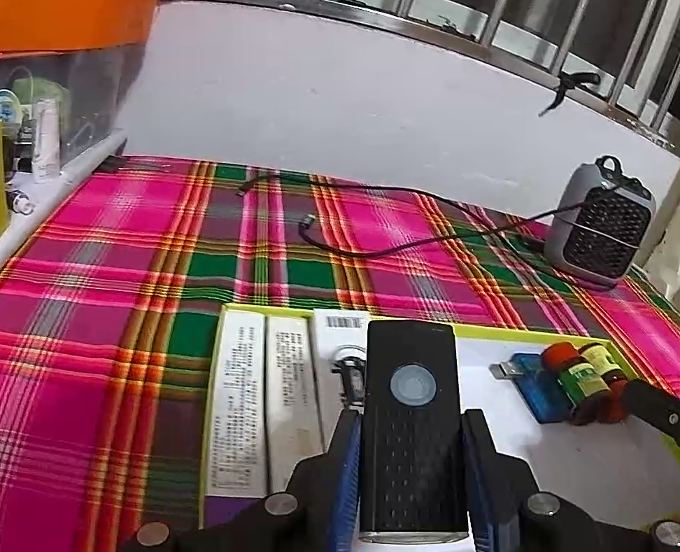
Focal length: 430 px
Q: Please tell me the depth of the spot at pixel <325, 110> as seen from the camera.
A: About 61.2 cm.
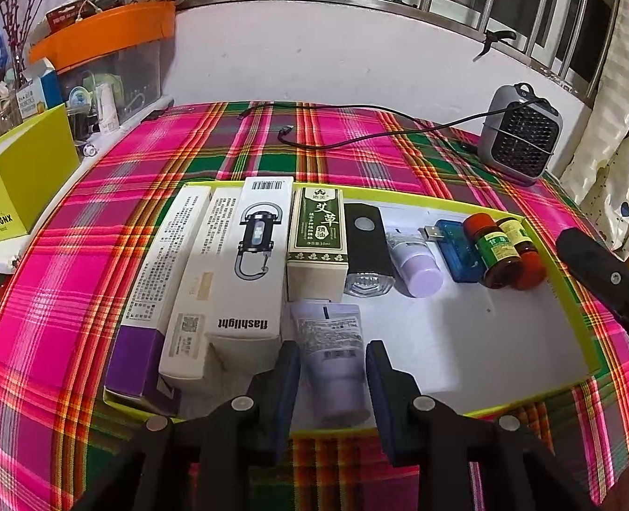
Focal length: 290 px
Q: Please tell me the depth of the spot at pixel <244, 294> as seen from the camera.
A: About 11.3 cm.
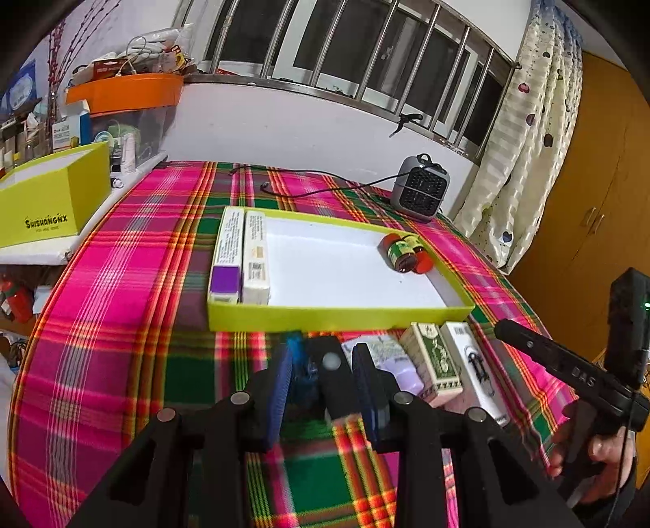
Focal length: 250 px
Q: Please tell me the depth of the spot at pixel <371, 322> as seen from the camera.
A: About 21.8 cm.
